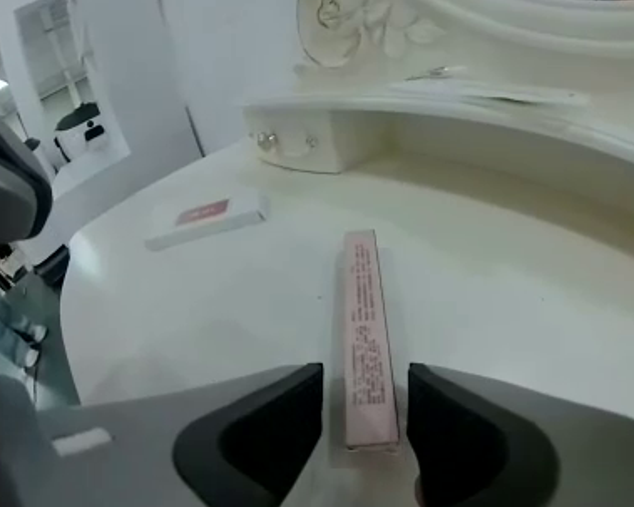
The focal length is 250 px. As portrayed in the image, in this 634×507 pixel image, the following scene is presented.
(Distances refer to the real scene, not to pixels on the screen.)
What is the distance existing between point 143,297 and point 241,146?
1.117ft

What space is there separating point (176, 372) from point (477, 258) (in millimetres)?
203

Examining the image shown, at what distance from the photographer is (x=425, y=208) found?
0.672 feet

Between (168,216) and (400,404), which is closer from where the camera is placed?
(400,404)

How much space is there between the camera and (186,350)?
146 mm

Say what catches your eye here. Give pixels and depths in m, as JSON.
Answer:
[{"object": "long pink box", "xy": [365, 323], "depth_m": 0.122}]

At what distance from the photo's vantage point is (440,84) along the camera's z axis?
0.18 m

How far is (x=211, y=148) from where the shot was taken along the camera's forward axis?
2.897ft

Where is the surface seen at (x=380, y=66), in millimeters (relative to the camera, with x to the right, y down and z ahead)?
(69, -232, 259)

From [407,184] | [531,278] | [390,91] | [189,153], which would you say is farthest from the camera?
[189,153]

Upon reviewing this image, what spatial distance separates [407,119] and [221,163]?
0.956 feet

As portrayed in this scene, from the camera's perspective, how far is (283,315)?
15.2 centimetres

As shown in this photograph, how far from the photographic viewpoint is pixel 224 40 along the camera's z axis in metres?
0.49

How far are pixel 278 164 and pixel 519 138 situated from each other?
0.948ft

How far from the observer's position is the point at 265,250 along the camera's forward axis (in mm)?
203

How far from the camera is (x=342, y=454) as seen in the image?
91mm

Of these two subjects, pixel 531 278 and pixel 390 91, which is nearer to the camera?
pixel 531 278

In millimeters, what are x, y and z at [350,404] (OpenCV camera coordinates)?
(11, 58, 89)
